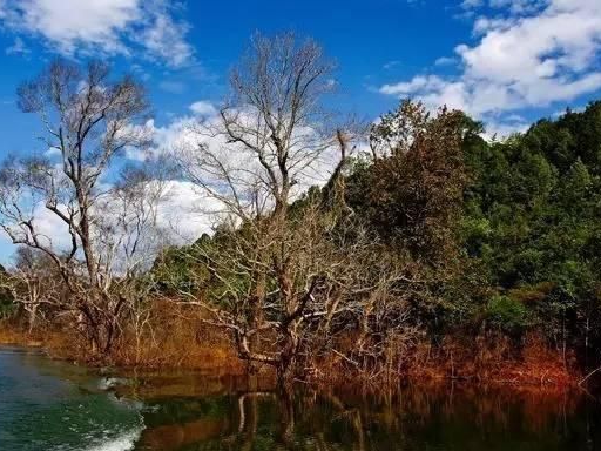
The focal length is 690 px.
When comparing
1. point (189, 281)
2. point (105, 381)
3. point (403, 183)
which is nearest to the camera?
point (105, 381)

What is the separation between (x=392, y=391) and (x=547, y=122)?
3414cm

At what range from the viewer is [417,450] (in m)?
12.7

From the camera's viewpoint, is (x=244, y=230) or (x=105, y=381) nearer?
(x=105, y=381)

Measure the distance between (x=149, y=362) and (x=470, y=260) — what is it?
13294 mm

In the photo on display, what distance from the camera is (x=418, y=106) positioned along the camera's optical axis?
26.9m

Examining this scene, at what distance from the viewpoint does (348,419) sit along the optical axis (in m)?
16.1

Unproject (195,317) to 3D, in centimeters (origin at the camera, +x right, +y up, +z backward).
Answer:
(-431, -378, -2802)

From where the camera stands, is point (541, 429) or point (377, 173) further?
point (377, 173)

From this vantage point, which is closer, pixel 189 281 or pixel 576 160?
pixel 189 281

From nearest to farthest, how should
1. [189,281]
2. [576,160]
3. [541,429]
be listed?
[541,429]
[189,281]
[576,160]

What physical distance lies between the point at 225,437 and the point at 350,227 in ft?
46.9

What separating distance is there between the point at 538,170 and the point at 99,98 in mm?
26079

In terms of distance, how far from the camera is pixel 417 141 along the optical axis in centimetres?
2646

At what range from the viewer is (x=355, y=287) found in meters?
24.9

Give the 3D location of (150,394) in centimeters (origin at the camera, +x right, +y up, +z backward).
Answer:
(-428, -482, -1948)

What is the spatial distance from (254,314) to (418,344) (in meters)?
6.16

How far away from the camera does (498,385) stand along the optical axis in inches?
945

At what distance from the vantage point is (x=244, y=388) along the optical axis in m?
21.7

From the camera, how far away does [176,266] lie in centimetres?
3694

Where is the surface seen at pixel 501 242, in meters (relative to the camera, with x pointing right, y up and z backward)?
(9.78, -0.83, -33.75)

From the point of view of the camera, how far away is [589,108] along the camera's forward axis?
48.5 m

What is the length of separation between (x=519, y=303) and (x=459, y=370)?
3290 millimetres
